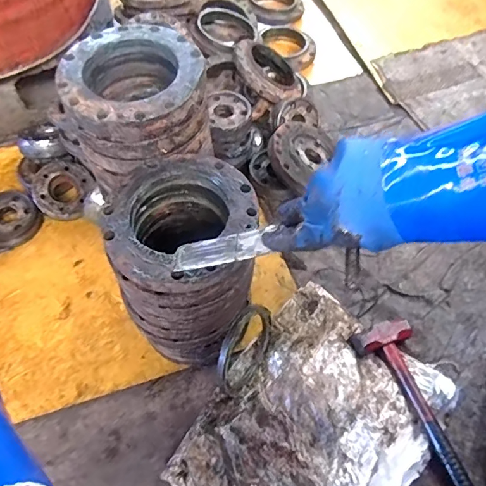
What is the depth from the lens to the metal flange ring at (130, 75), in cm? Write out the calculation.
Edges: (55, 83), (205, 65)
Actual size parallel to the image plane ~ 21.2 cm
Size in the image = sqrt((205 - 55)**2 + (83 - 65)**2) = 151 px
Focal length ~ 440 px
Depth = focal length * actual size / size in the image = 440 * 21.2 / 151 = 61.8 cm
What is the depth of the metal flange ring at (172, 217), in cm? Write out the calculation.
Edges: (107, 254), (245, 177)
Actual size parallel to the image plane ~ 20.5 cm
Size in the image = sqrt((245 - 107)**2 + (254 - 177)**2) = 158 px
Depth = focal length * actual size / size in the image = 440 * 20.5 / 158 = 57.1 cm
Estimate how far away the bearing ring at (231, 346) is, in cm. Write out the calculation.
Edges: (264, 306), (225, 391)
Actual size parallel to the image plane ~ 16.0 cm
Size in the image = sqrt((264 - 225)**2 + (391 - 306)**2) = 94 px
Depth = focal length * actual size / size in the image = 440 * 16.0 / 94 = 74.9 cm
